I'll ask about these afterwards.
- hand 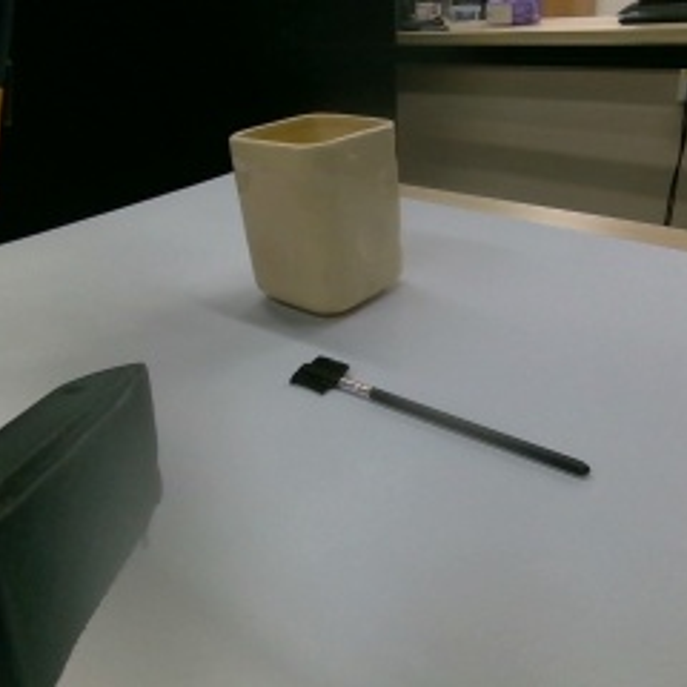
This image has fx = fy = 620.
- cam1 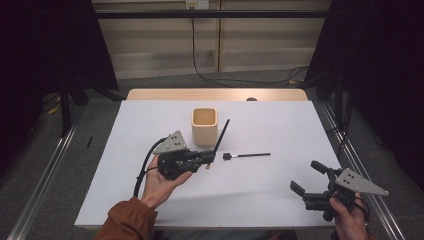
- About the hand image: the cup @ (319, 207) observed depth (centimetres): 35.7
